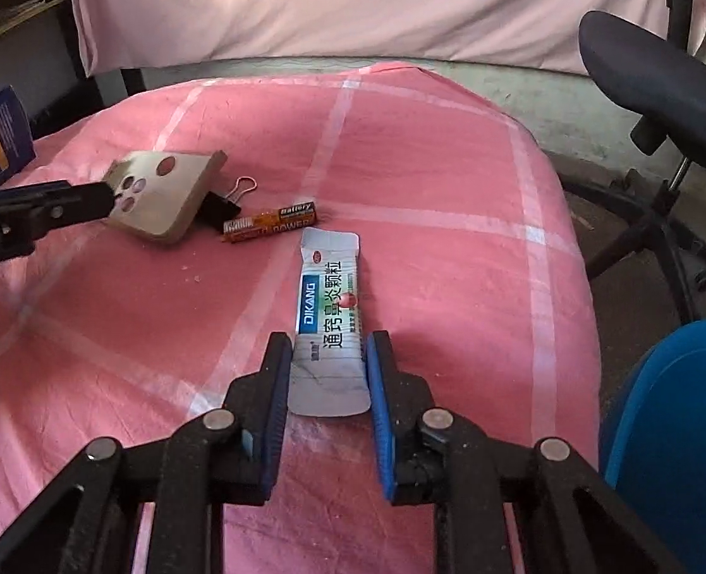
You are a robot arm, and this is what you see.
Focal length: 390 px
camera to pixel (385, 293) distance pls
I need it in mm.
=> 136 mm.
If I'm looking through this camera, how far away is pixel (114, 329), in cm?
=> 12.6 cm.
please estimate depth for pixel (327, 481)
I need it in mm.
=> 96 mm.
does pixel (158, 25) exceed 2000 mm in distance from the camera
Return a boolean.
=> False
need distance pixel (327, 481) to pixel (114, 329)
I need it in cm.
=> 9.4 cm.
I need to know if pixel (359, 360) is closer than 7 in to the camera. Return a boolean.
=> True
